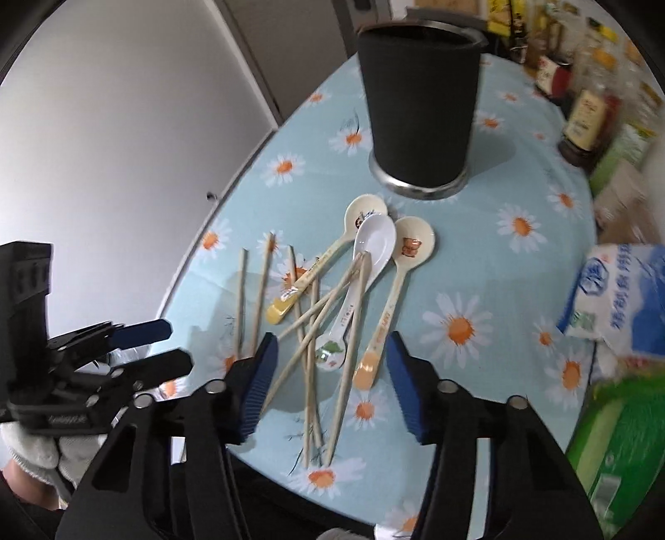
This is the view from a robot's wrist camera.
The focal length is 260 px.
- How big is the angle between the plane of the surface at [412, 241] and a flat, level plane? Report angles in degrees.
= 1
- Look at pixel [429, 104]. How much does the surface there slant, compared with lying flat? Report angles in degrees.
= 90
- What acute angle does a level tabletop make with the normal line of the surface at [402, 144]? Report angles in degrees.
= 0
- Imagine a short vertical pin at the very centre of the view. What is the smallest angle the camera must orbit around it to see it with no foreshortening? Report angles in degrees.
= 64
